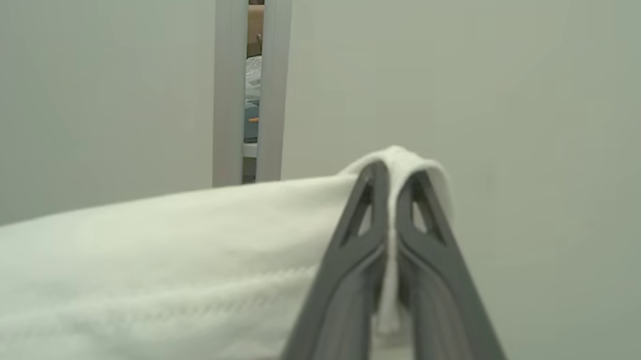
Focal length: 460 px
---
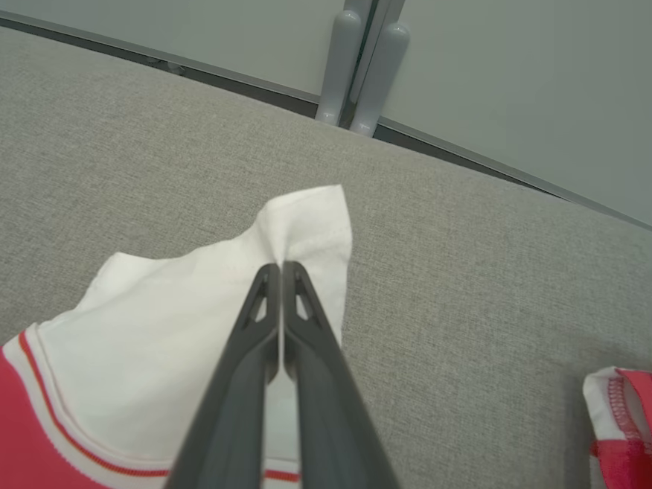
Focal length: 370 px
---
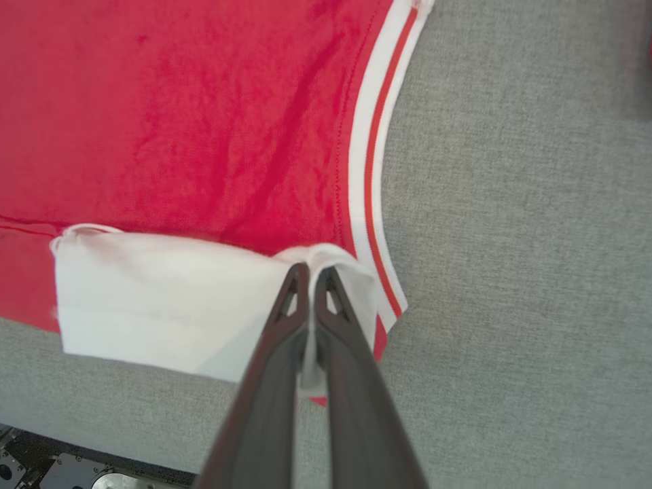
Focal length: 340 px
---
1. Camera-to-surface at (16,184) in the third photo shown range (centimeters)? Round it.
15
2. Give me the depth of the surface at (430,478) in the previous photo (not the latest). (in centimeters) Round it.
18
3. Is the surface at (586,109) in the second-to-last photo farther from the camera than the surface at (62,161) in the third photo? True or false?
true
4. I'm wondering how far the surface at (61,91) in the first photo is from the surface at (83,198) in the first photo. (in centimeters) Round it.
14
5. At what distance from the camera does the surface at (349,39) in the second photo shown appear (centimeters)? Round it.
54
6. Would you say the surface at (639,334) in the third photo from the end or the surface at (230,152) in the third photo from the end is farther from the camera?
surface at (639,334) in the third photo from the end
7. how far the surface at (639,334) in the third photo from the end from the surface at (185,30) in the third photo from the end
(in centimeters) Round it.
81
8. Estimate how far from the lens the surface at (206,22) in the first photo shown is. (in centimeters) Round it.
56
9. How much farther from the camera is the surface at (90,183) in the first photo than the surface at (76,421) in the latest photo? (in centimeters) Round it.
44
